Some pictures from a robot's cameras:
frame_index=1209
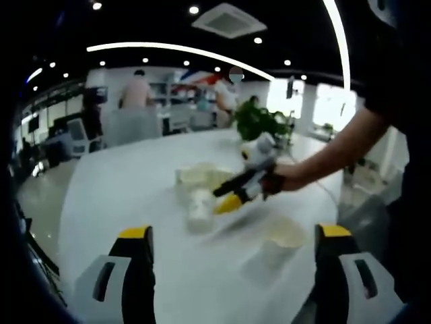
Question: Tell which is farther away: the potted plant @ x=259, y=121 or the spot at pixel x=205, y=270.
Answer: The potted plant @ x=259, y=121 is the farther one.

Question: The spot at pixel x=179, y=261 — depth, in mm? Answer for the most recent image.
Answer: 226 mm from the camera.

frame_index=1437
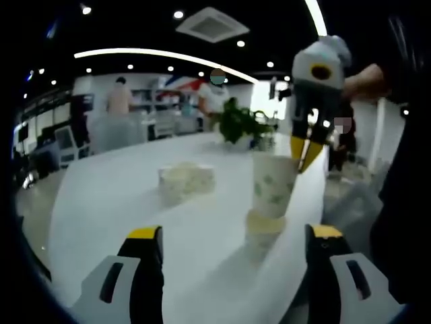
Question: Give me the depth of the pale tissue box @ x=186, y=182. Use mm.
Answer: The camera is 412 mm from the pale tissue box @ x=186, y=182.

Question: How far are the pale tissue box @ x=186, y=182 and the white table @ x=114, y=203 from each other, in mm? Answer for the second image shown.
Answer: I get 252 mm.

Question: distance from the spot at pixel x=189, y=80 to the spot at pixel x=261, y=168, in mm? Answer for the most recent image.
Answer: Roughly 5912 mm in a straight line.

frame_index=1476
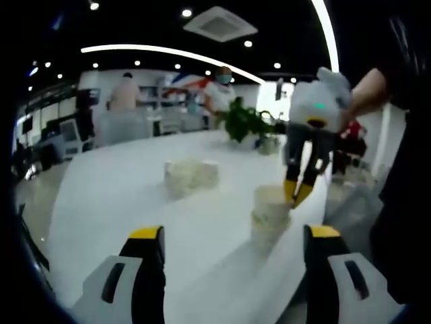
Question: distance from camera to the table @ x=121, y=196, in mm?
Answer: Its depth is about 334 mm.

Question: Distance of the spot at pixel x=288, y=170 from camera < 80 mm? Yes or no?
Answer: no

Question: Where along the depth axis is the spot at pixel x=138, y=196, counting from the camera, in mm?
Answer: Close to 354 mm.

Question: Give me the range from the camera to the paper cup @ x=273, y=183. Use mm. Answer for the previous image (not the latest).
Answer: 176 mm.

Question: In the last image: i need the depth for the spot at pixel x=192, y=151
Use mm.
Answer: 783 mm or so.

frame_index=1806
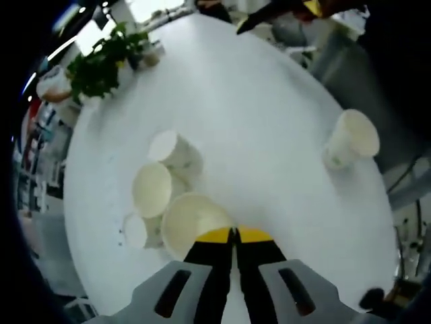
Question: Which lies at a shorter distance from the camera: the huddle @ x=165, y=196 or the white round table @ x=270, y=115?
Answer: The huddle.

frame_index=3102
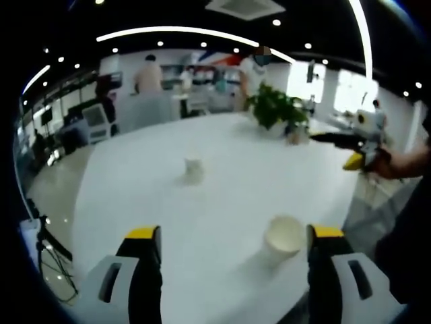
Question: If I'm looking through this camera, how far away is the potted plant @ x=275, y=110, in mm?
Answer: 708 mm from the camera.

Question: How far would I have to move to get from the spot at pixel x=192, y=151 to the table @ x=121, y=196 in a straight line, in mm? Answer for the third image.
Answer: They're about 493 mm apart.

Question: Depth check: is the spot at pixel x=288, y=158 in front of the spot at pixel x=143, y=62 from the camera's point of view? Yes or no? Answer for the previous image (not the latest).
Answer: yes

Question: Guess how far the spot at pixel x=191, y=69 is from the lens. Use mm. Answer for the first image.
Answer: Roughly 4462 mm.

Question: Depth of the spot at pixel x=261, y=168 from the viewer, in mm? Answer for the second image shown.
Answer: It's 182 mm away.

